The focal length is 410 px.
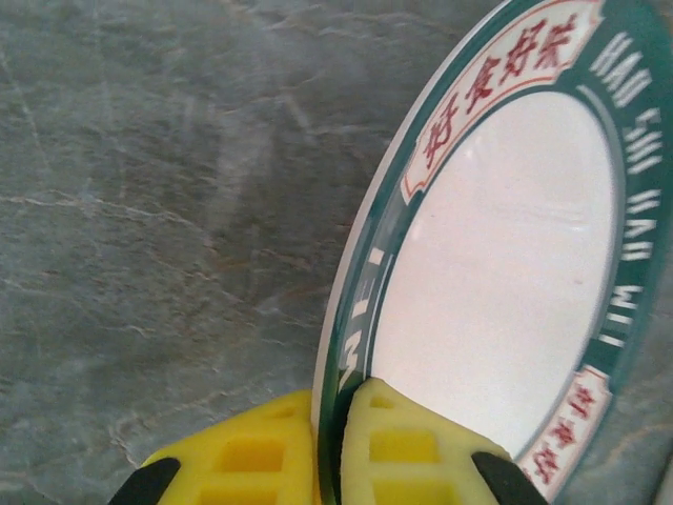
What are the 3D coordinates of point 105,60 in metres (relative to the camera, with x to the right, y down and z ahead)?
(-0.052, -0.045, 0.095)

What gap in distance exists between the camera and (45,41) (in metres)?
0.09

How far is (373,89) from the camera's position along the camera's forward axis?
12.0 cm

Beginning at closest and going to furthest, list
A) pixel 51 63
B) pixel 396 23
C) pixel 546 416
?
1. pixel 51 63
2. pixel 396 23
3. pixel 546 416

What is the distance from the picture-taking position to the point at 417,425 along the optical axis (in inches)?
2.80

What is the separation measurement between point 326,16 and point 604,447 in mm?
228

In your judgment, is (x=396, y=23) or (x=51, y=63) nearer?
(x=51, y=63)

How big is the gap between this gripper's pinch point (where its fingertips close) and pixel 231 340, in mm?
41

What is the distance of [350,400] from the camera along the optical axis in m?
0.08

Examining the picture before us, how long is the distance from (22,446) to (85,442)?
0.55 inches

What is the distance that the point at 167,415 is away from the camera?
11.7cm

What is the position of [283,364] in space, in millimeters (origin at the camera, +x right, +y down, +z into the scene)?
(-15, 34, 127)

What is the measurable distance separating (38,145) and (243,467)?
0.274ft

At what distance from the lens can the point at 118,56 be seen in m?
0.10

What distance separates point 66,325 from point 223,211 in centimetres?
4.8

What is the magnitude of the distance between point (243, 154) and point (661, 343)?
0.719 ft

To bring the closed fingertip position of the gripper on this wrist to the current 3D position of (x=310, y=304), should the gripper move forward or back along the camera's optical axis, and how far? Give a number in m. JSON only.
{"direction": "forward", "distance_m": 0.033}

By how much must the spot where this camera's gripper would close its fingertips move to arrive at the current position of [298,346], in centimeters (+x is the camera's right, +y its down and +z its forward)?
(-1.2, -0.6, 3.4)

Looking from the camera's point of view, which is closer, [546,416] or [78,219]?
[78,219]

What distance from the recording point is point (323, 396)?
77 mm

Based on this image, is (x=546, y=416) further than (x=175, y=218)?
Yes

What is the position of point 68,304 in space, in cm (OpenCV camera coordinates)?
(-6.5, 1.3, 10.2)

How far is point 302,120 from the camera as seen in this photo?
11.5 centimetres

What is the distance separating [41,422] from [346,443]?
8.7 centimetres

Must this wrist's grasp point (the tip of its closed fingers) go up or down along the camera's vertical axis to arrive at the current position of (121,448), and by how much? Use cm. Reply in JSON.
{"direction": "down", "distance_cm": 2.0}

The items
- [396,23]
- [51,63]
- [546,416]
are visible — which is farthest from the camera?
[546,416]

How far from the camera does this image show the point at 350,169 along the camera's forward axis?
123mm
